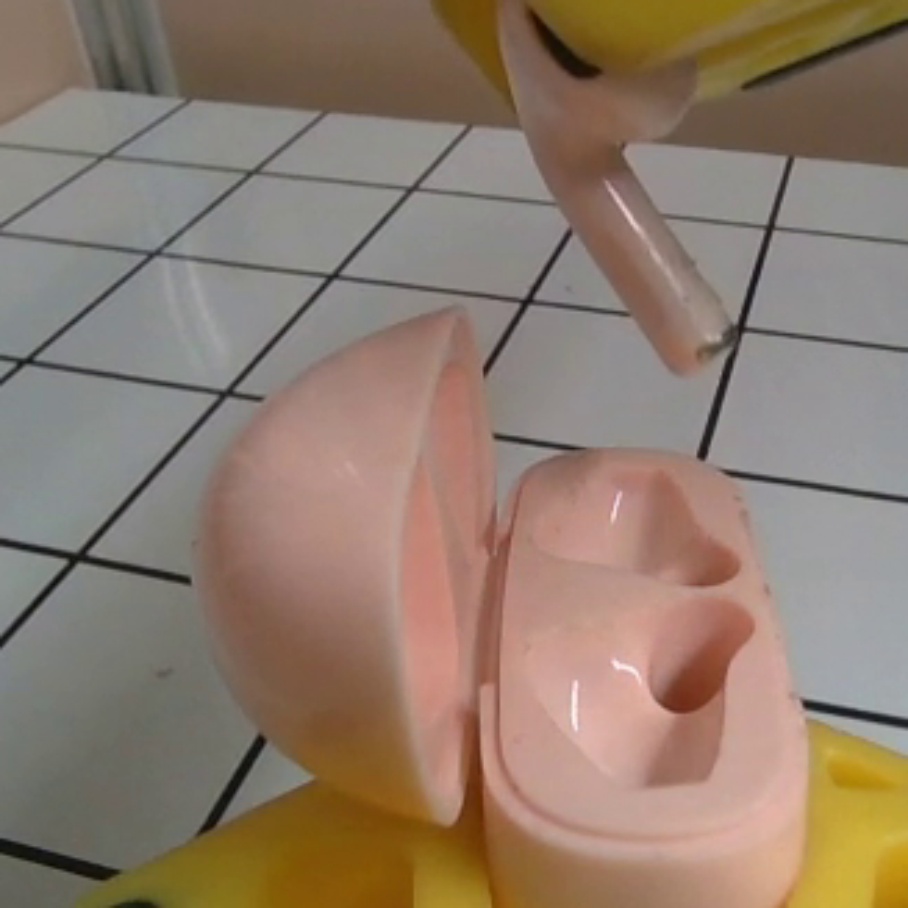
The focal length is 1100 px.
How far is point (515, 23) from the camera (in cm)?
7.6
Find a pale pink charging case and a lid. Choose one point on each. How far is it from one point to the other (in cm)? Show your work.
Pale pink charging case: pixel (592, 645), depth ≈ 7.6 cm
Lid: pixel (351, 503), depth ≈ 6.4 cm
Difference across the image ≈ 1.8 cm
Depth difference = 7.6 - 6.4 = 1.2 cm
Total distance = √(difference across the image² + depth difference²) = √(1.8² + 1.2²) = 2.2 cm
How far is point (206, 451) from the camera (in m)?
0.427
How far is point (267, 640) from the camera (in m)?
0.062
